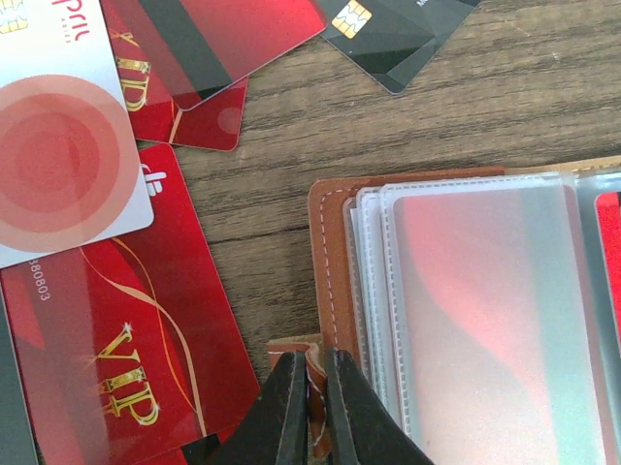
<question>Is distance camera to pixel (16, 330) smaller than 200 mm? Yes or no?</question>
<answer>yes</answer>
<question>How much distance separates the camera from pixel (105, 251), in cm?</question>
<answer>about 11.2 cm</answer>
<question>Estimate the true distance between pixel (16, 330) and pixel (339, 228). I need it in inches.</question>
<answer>about 3.9 in</answer>
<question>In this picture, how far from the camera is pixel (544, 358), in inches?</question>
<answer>about 3.9 in</answer>
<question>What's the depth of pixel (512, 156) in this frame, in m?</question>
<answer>about 0.117 m</answer>
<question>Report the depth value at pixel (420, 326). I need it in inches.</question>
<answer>about 3.8 in</answer>
